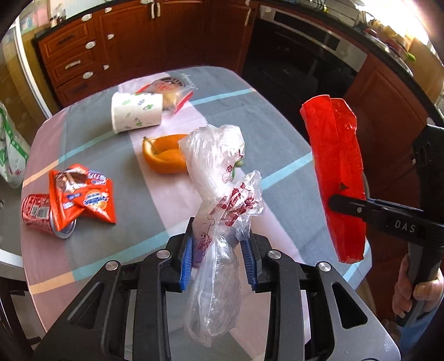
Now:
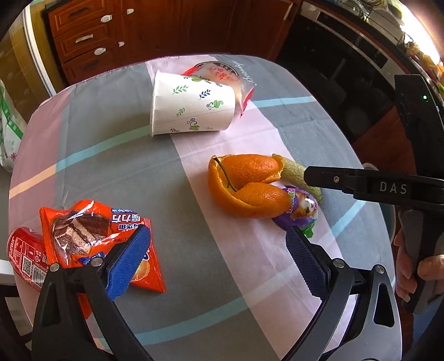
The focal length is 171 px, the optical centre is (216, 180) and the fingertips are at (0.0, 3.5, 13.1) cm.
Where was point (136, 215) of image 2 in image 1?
[103, 176]
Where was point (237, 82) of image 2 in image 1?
[173, 90]
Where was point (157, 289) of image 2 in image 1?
[109, 218]
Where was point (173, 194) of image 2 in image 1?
[126, 165]
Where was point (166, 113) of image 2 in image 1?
[120, 117]
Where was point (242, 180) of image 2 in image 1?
[164, 149]
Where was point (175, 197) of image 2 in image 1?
[127, 167]
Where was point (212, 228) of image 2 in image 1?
[148, 183]
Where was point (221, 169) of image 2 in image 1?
[150, 144]
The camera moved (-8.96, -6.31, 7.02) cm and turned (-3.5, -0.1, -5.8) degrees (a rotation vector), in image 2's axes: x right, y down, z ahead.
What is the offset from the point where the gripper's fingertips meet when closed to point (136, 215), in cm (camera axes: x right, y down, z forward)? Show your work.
Same point in image 1: (103, 176)
Lens distortion: too large to triangulate
Depth by eye ≈ 13.0 cm
Right of the camera ≈ -6.7 cm
Down from the camera ≈ 2.9 cm
From the fingertips = (right, down, depth) - fingertips = (-6.7, 2.9, 13.0) - (0.0, 3.5, 13.1) = (-6.7, -0.6, -0.1) cm
Is that point where the fingertips would close? no
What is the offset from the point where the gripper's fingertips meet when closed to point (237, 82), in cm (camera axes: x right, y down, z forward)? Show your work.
Same point in image 1: (173, 90)
Lens distortion: too large to triangulate
Depth by eye ≈ 20.3 cm
Right of the camera ≈ 2.8 cm
Down from the camera ≈ -13.2 cm
From the fingertips = (right, down, depth) - fingertips = (2.8, -13.2, 20.3) - (0.0, 3.5, 13.1) = (2.8, -16.7, 7.2) cm
Is that point where the fingertips would close? no
